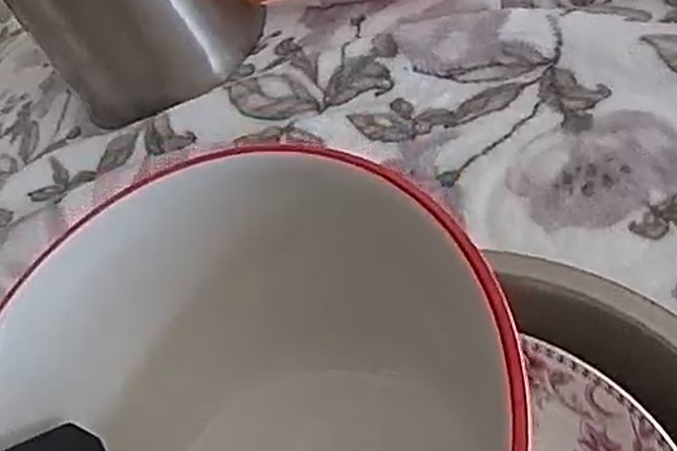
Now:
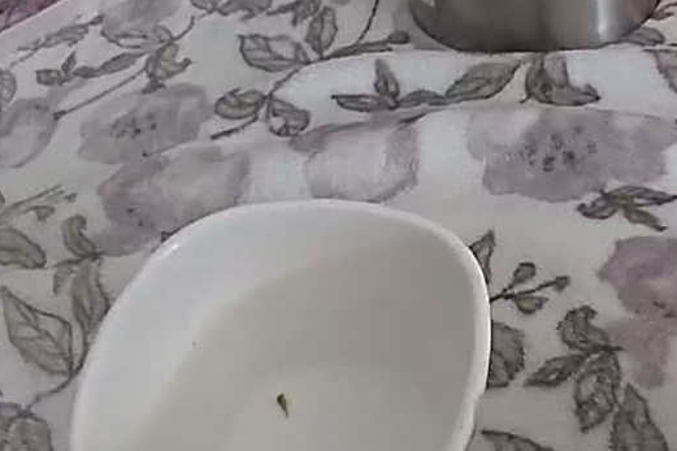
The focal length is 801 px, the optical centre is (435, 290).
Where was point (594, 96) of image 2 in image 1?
[192, 138]
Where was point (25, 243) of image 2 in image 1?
out of view
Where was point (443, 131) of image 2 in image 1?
[79, 202]
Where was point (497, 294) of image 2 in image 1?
hidden
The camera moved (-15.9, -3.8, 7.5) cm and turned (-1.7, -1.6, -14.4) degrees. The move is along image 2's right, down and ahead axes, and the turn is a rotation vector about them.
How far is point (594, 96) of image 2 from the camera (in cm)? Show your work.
In image 1: (192, 138)
Lens distortion: too large to triangulate
Estimated depth ≈ 32.2 cm
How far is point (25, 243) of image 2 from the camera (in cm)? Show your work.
In image 1: out of view, so can't triangulate
Estimated depth ≈ 32.4 cm
